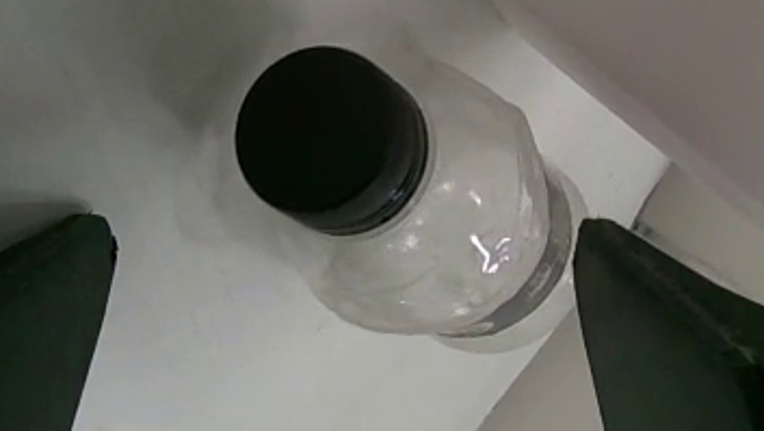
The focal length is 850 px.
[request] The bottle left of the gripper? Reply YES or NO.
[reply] NO.
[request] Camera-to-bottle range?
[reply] About 6.3 inches.
